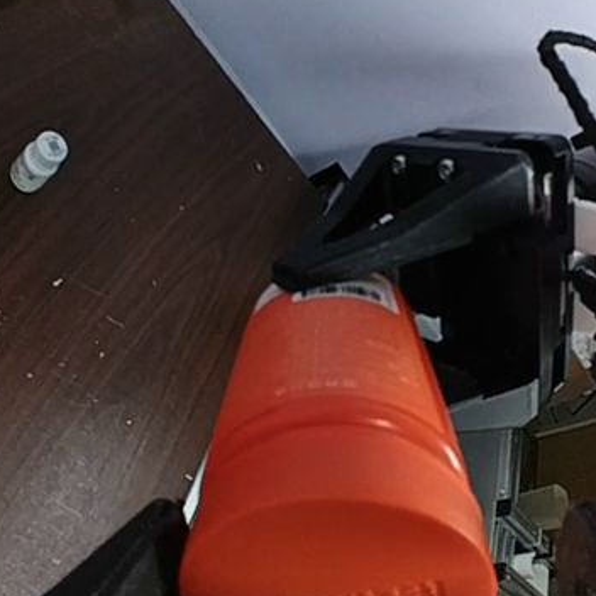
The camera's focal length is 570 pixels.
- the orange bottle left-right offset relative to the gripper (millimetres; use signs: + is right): -5
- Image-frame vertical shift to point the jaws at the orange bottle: up
